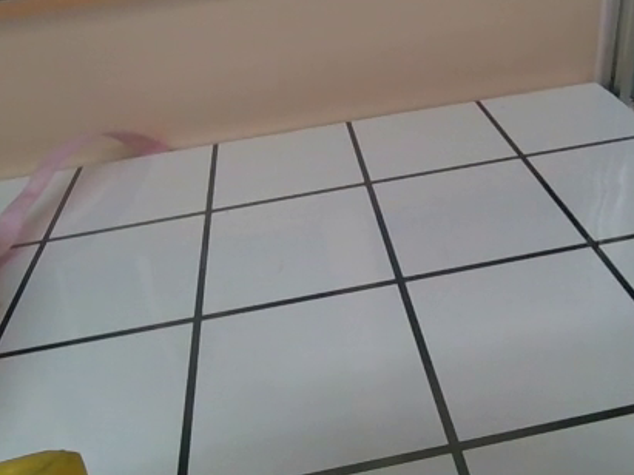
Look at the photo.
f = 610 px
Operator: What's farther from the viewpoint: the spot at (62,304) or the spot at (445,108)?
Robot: The spot at (445,108).
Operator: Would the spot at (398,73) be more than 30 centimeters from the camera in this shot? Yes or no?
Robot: Yes.
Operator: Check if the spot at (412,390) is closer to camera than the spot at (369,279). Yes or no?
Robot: Yes.
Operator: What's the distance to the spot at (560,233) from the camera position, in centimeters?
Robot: 30.7 centimeters.
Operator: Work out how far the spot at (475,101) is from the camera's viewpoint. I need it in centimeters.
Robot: 49.2 centimeters.
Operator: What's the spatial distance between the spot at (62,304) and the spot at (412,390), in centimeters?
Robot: 19.2 centimeters.
